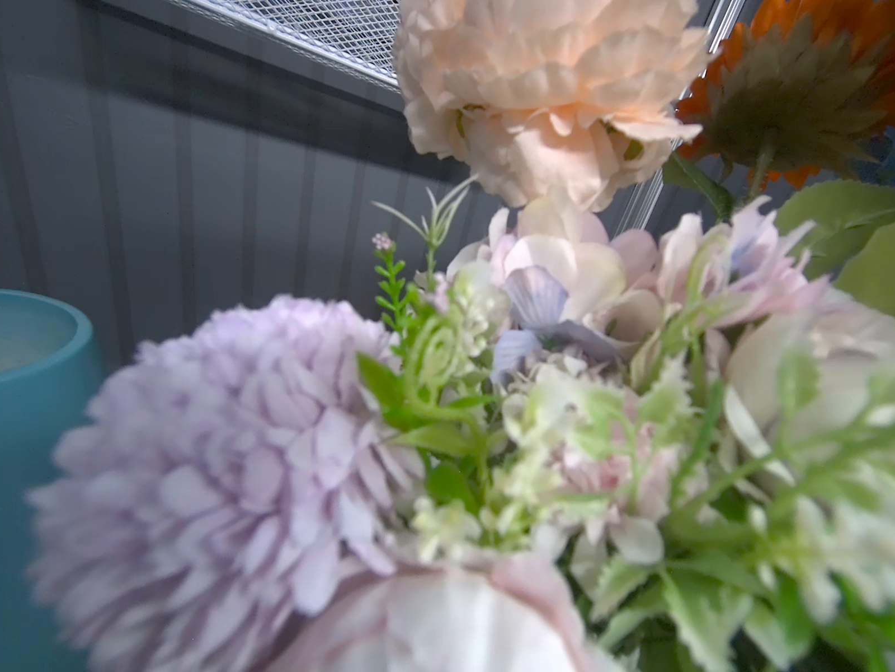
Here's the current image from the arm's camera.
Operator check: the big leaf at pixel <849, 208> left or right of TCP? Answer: right
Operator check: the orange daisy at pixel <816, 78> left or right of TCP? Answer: right
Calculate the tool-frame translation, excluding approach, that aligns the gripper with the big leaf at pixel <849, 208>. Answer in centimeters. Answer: To center the big leaf at pixel <849, 208> on the tool axis, the gripper moves 14.3 cm to the right and 6.3 cm up.
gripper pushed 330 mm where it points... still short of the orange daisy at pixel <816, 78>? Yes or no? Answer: no
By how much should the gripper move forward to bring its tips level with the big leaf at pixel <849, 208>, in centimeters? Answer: 8.8 cm more.
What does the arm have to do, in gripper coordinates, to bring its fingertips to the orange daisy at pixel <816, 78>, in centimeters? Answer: Move the gripper 14.9 cm to the right, 10.8 cm up and 13.4 cm forward.
